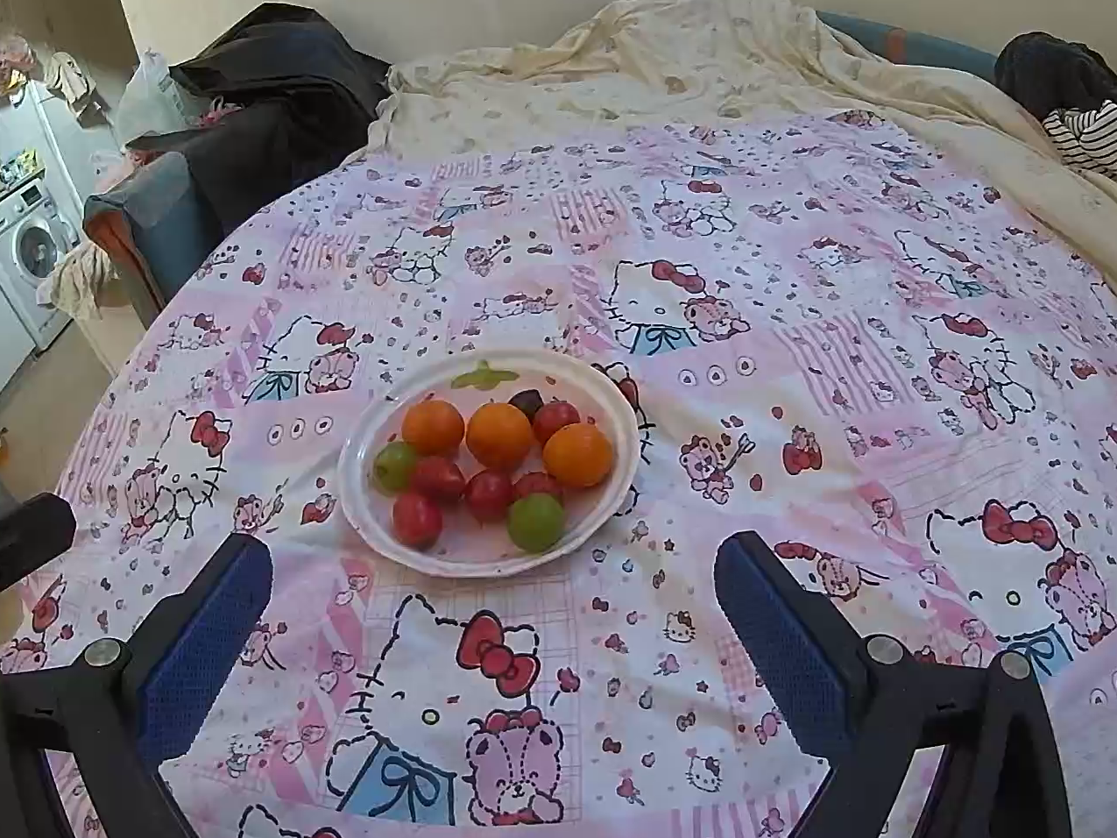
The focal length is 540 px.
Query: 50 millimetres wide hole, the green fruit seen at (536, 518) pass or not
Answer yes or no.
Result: yes
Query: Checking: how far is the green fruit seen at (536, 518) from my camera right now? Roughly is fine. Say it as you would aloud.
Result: two hundred eighty-nine millimetres
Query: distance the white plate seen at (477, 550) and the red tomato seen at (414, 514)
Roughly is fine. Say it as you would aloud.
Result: forty-three millimetres
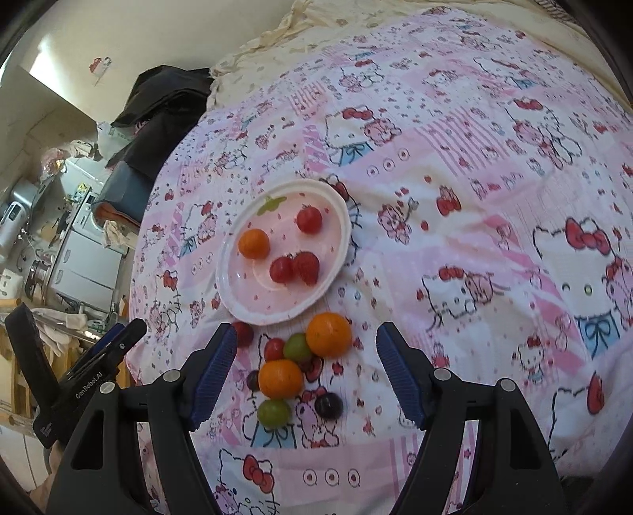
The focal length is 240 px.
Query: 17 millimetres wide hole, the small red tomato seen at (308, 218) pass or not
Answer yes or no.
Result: no
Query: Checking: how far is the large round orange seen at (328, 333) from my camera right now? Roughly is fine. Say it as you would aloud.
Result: two hundred ten millimetres
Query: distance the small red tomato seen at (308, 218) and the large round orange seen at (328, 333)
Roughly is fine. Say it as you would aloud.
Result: one hundred forty-four millimetres
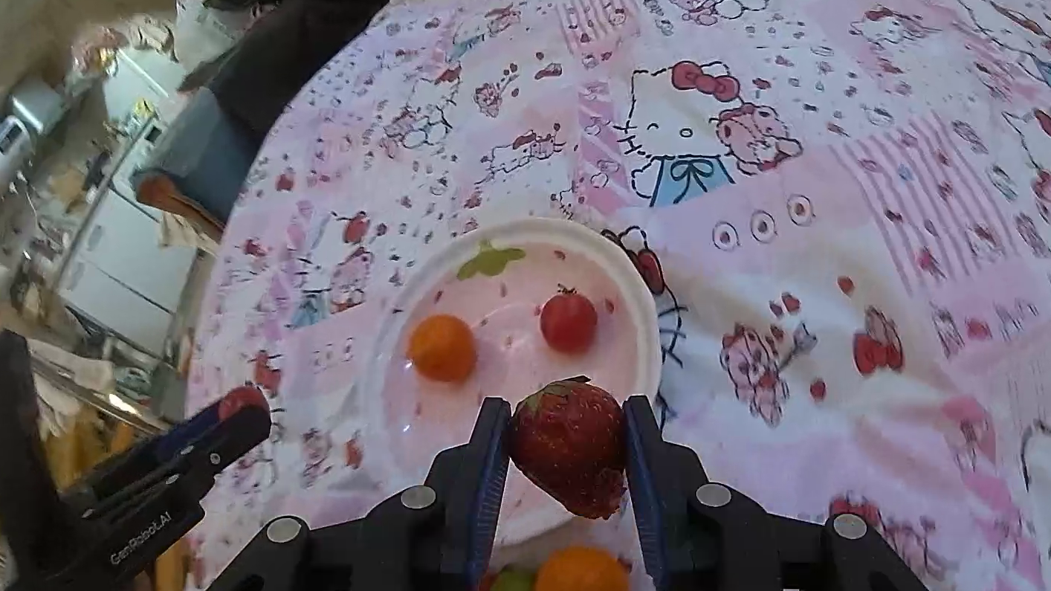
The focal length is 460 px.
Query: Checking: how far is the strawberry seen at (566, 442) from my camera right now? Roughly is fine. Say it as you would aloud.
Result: one hundred seven millimetres
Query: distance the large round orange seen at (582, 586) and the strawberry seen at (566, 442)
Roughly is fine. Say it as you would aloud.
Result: one hundred ten millimetres
